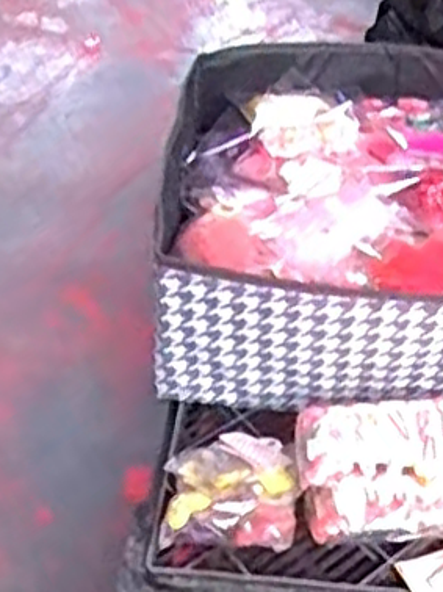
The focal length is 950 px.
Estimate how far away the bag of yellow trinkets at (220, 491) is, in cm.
71.4
